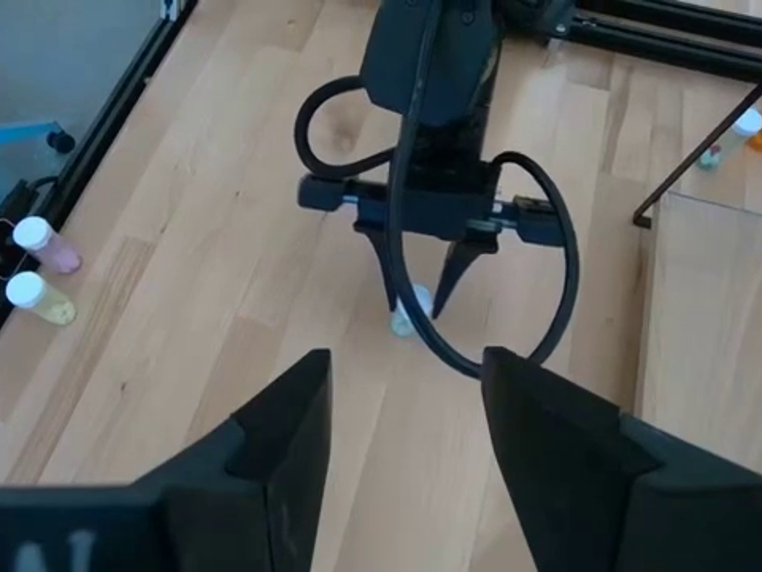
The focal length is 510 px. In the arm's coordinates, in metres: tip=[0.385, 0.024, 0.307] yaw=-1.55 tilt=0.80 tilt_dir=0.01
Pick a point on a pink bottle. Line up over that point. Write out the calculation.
Pink bottle: at (37, 237)
Where the gripper would land: (372, 478)
Offset right in the picture ≈ -0.266 m
Offset up in the picture ≈ 0.173 m
Picture right, in the arm's axes = (cos(yaw), sin(yaw)) = (cos(-1.55), sin(-1.55)) = (0.021, -1.000)
Picture up, in the arm's axes = (-sin(yaw), cos(yaw)) = (1.000, 0.021)
Move = offset right * picture right + offset up * picture up = -0.266 * (0.021, -1.000) + 0.173 * (1.000, 0.021) = (0.167, 0.270) m
Target = tip + move = (0.385, 0.024) + (0.167, 0.270) = (0.552, 0.294) m
Length of the move = sqrt(0.167^2 + 0.270^2) = 0.317 m
Lined up before the move (within 0.02 m)? 0.317 >= 0.02, so no
